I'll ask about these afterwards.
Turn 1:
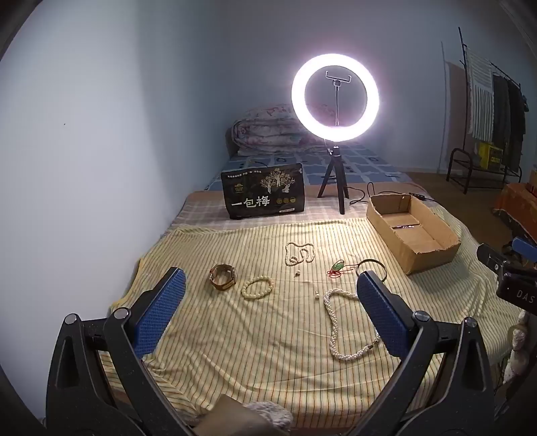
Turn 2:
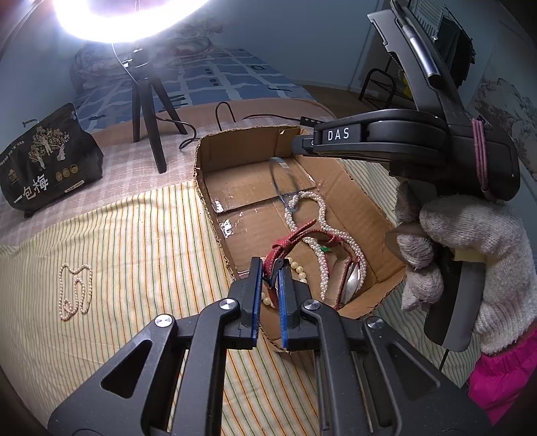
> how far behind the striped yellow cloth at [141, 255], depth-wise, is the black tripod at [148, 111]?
0.038 m
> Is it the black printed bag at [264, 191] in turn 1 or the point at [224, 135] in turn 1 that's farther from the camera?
The point at [224, 135] in turn 1
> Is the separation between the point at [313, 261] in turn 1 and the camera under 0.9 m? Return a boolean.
True
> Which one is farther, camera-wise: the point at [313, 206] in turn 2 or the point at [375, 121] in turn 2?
The point at [313, 206] in turn 2
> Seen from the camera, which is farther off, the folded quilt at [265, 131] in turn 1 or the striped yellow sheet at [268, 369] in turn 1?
The folded quilt
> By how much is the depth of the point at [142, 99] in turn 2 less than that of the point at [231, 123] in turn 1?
1.182 m
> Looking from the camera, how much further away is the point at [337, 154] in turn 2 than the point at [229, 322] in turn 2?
0.036 m
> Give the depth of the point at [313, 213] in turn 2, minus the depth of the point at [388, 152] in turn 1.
-1.505 m
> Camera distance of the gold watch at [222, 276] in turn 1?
0.421 m
